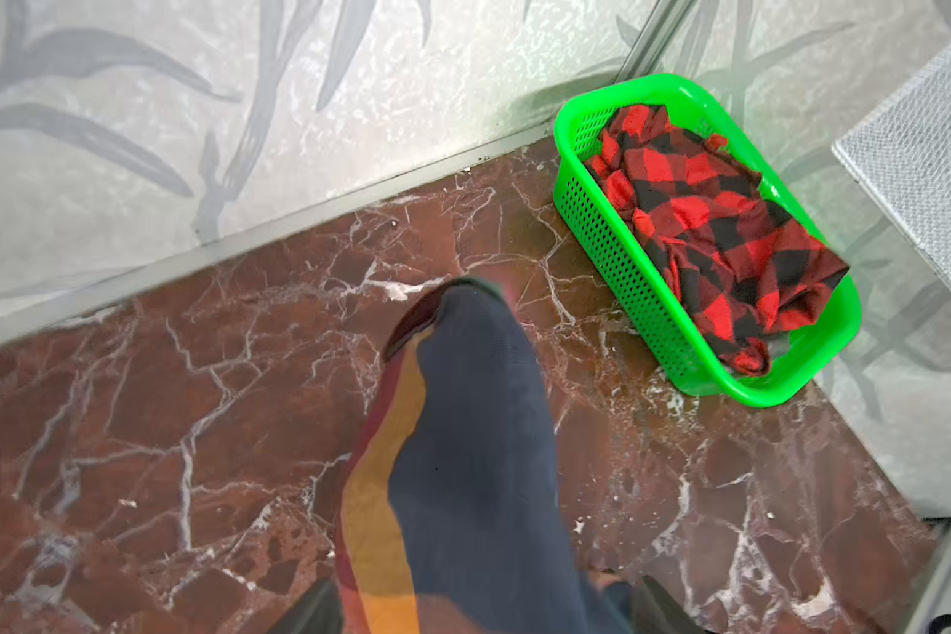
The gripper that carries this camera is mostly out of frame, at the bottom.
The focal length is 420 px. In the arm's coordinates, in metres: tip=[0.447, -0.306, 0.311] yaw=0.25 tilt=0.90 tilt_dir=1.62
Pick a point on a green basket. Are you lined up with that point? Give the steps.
Green basket: pixel (684, 355)
Where the gripper would land if it went straight down: (397, 572)
Offset right in the image ≈ 0.283 m
Offset up in the image ≈ 0.196 m
Image right, in the arm's axes = (cos(yaw), sin(yaw)) = (cos(0.25), sin(0.25)) = (0.969, 0.247)
Image up, in the arm's axes = (-sin(yaw), cos(yaw)) = (-0.247, 0.969)
Move = offset right * image right + offset up * image up = 0.283 * (0.969, 0.247) + 0.196 * (-0.247, 0.969) = (0.226, 0.260) m
Target = tip + move = (0.447, -0.306) + (0.226, 0.260) = (0.673, -0.046) m
Distance to move = sqrt(0.226^2 + 0.260^2) = 0.344 m
Lined up (within 0.02 m)? 0.344 >= 0.02, so no
